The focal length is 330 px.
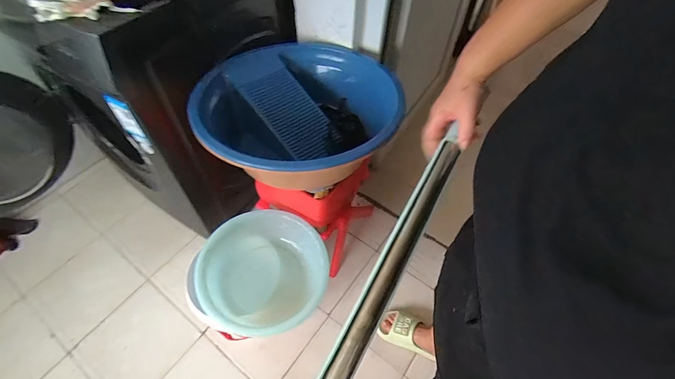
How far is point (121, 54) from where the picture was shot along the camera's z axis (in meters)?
0.75

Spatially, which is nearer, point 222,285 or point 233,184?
point 222,285

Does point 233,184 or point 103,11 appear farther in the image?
point 233,184

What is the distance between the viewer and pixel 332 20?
3.189ft

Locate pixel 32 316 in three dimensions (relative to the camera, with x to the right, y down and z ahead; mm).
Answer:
(-1088, 451, 1189)

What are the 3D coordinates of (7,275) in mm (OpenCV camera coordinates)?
(-1267, 330, 1281)

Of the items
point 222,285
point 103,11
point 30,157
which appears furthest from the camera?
point 30,157

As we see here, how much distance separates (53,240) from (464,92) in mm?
1626

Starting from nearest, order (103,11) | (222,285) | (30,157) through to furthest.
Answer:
(103,11) < (222,285) < (30,157)

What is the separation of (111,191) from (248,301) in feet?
2.96

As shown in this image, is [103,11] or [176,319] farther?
[176,319]

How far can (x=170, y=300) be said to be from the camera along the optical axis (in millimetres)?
1240

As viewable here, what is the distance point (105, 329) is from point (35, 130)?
69.4 centimetres

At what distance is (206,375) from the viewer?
1056mm

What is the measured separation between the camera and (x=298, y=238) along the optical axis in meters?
0.93

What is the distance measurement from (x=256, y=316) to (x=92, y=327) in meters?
0.73

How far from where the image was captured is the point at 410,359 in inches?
43.48

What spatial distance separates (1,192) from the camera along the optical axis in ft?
3.60

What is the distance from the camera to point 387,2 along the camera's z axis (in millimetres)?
899

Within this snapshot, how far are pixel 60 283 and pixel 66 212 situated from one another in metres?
0.31

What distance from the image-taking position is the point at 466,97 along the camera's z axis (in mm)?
453

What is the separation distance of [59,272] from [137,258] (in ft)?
0.92

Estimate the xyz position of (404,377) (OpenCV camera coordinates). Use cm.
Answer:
(21.6, 61.1, 108.3)
